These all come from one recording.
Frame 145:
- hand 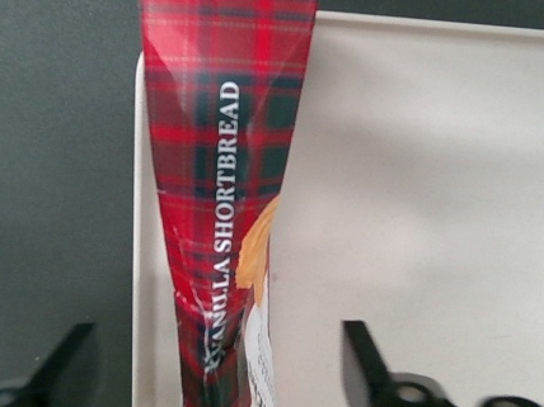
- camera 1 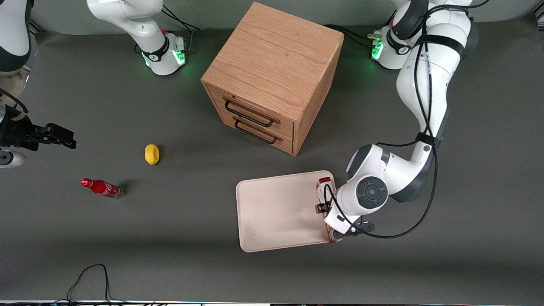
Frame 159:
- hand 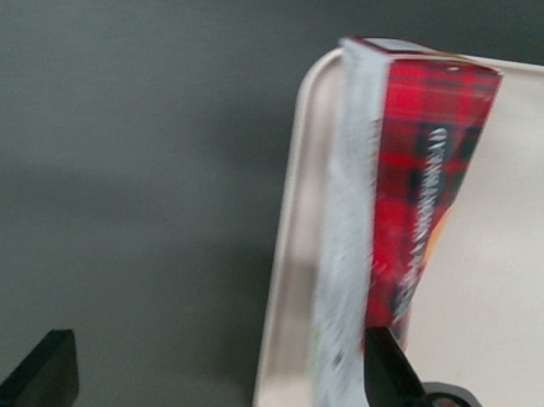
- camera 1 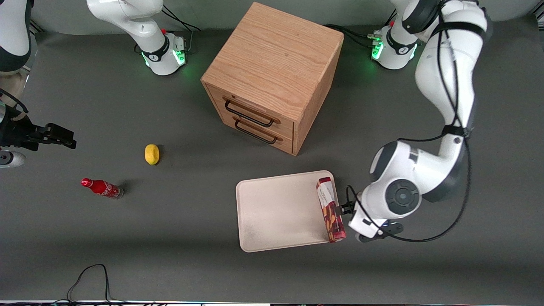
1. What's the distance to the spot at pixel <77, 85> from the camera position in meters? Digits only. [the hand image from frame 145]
0.213
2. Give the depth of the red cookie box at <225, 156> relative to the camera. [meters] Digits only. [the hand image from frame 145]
0.109
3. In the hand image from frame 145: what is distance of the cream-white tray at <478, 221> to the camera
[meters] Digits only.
0.254
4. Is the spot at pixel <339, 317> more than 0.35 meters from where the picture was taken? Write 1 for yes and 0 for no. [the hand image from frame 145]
0
